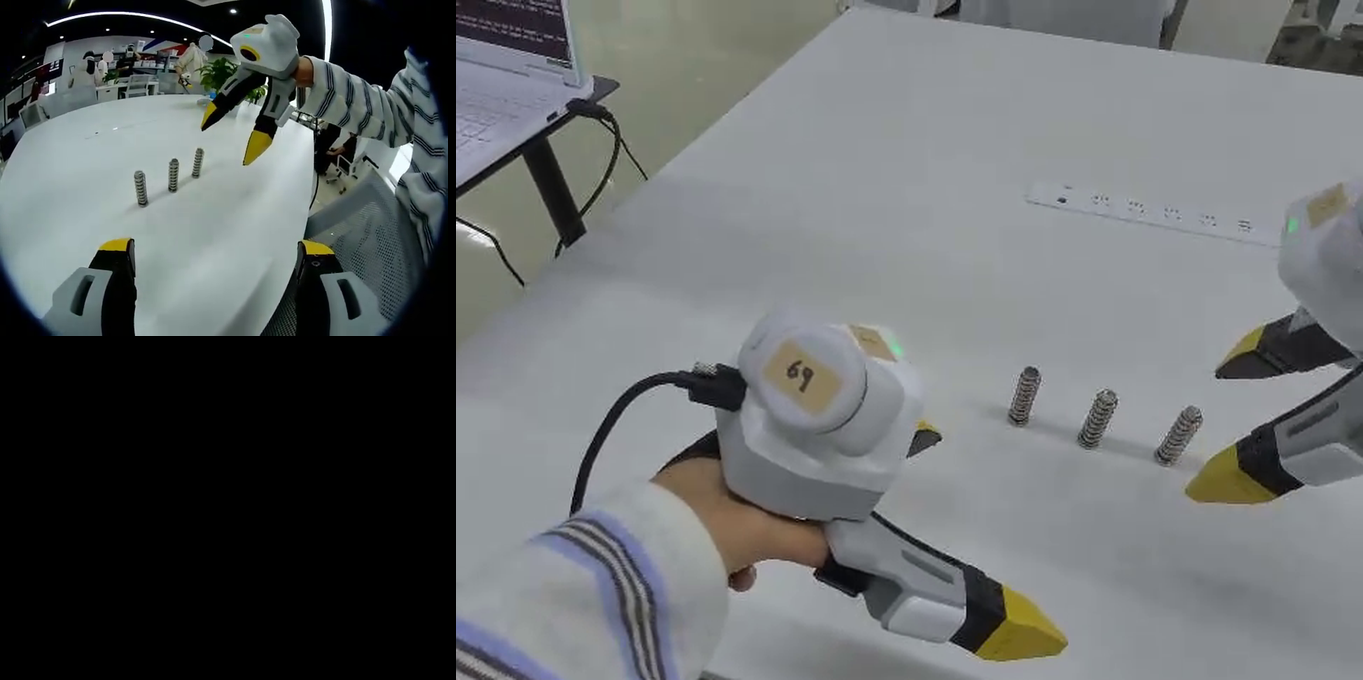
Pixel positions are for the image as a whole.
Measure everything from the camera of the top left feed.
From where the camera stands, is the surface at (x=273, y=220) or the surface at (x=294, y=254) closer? surface at (x=294, y=254)
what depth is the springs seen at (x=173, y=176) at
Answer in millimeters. 220
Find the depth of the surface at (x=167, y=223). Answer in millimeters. 188
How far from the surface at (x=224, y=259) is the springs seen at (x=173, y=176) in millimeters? 142
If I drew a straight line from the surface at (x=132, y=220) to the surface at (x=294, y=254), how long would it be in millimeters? 245
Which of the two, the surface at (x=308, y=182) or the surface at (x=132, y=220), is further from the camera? surface at (x=308, y=182)
